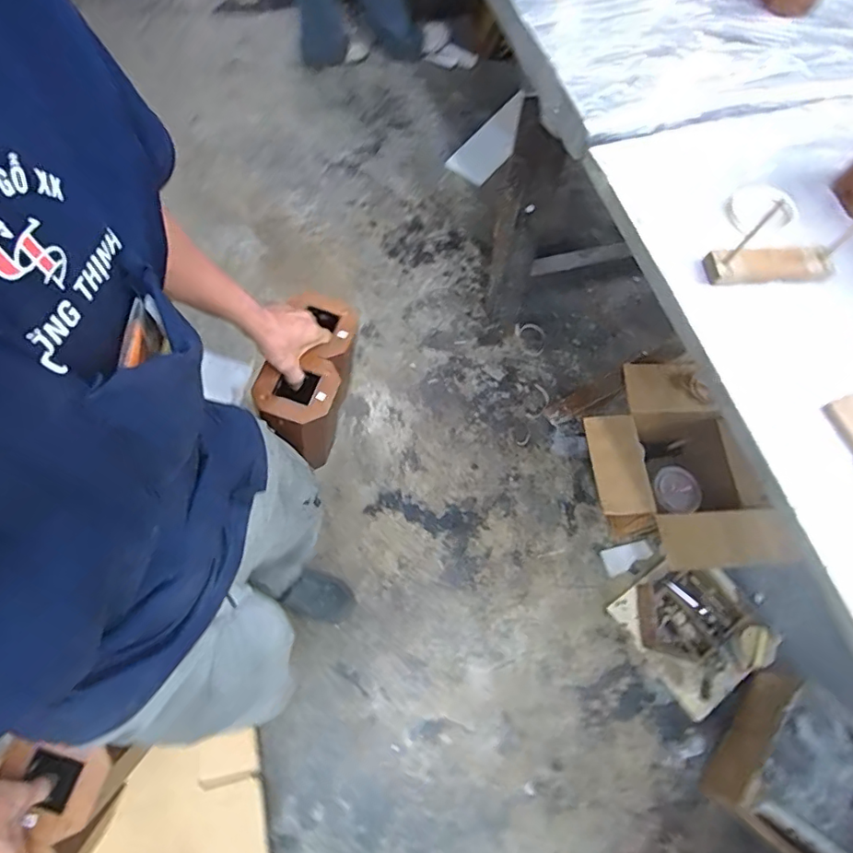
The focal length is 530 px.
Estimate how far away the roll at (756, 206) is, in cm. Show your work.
Endpoints: (724, 209), (796, 209)
Actual size: about 10.3 cm
Size in the image = 796 - 724 = 72 px
Depth = focal length * actual size / size in the image = 530 * 10.3 / 72 = 75.8 cm
